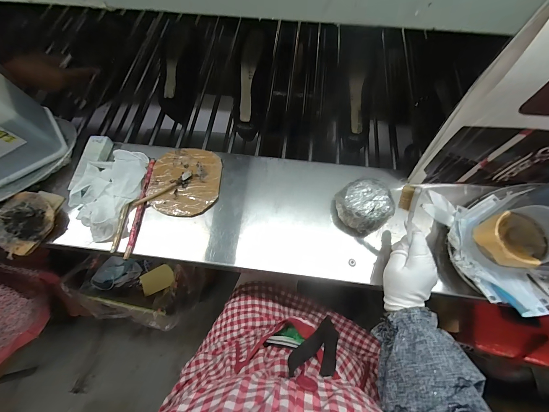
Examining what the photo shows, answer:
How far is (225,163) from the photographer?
52.9 cm

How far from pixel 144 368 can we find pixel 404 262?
112.6cm

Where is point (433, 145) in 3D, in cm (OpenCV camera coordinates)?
(27.9, -10.6, 43.0)

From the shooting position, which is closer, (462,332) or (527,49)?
(527,49)

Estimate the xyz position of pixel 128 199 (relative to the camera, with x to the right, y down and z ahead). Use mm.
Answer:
(-288, -12, 483)

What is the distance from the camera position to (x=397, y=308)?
381 millimetres

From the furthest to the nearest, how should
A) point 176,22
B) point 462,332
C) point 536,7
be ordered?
1. point 462,332
2. point 176,22
3. point 536,7

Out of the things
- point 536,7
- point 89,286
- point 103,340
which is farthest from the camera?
point 103,340

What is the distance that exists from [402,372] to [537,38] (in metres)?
0.422

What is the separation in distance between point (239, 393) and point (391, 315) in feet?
0.849

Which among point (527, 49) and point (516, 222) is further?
point (516, 222)

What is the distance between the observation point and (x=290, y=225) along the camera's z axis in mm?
469

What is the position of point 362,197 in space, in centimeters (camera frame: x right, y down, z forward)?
(15.4, -1.5, 42.7)

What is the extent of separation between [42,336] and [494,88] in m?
1.526

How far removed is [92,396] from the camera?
3.188 ft

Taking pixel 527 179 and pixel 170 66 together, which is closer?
pixel 527 179

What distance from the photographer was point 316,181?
1.696ft

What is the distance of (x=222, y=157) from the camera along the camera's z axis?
0.533m

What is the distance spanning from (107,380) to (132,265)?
0.547 meters

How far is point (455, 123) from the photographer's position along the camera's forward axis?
383 millimetres

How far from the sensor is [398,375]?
32.6cm

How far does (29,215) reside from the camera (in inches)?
17.67

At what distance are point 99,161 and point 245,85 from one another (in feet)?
1.193
